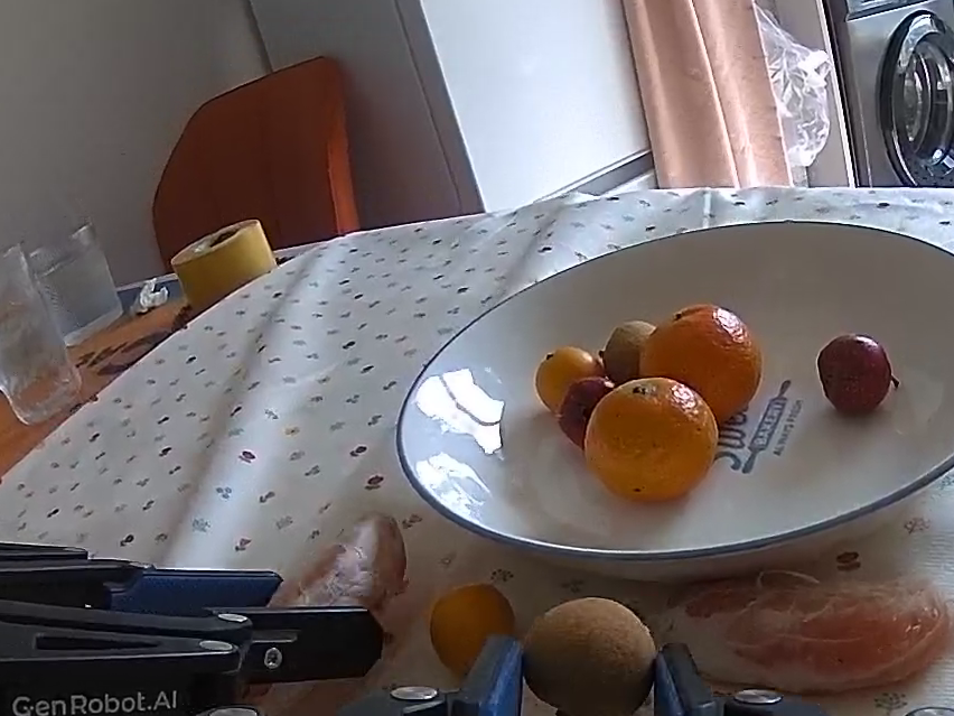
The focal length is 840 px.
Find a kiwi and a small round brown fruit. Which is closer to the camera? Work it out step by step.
Kiwi: pixel (590, 650), depth ≈ 13.4 cm
Small round brown fruit: pixel (851, 368), depth ≈ 26.1 cm
Depths: 13.4 < 26.1
Answer: kiwi
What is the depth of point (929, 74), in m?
1.655
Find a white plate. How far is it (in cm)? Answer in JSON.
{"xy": [802, 473], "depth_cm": 25.3}
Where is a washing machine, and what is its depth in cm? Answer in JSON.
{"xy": [895, 3], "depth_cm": 151.8}
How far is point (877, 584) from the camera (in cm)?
19.7
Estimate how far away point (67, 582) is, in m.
0.201
